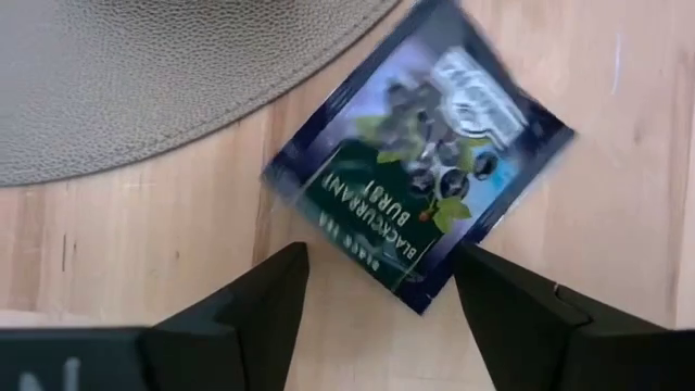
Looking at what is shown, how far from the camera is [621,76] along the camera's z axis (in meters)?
0.112

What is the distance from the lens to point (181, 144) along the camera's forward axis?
106mm

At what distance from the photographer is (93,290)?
4.15 inches

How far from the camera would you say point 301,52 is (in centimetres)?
10.7

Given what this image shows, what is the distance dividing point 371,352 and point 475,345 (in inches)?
1.29

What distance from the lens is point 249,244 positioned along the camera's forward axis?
0.107 m

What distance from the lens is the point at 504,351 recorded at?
0.078 m

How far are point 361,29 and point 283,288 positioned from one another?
8.0cm

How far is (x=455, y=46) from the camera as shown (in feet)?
0.345

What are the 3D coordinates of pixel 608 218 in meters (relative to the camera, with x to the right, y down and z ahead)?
(0.083, 0.007, 0.112)

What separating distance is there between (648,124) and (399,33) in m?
0.086

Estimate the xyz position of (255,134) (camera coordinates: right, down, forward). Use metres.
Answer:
(-0.029, -0.020, 0.107)

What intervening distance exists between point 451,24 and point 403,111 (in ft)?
0.100

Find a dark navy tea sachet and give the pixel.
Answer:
(418, 178)

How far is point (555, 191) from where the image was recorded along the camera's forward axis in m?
0.111
